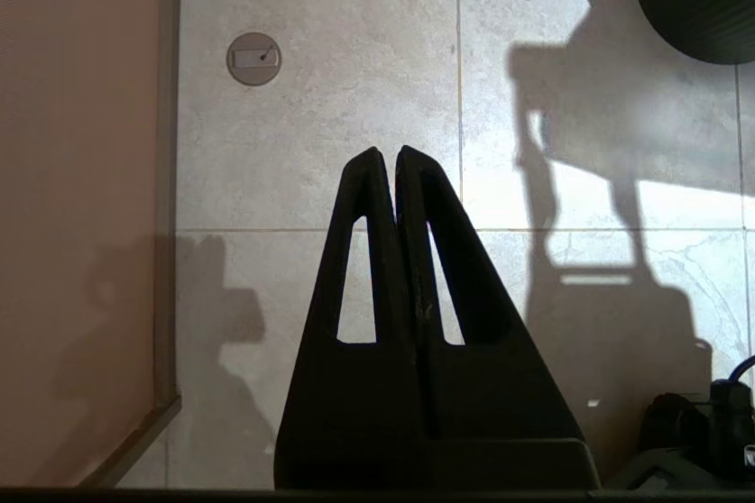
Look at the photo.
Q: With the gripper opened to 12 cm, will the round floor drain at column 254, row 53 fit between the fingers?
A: Yes
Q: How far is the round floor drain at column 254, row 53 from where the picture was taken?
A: 24.8 in
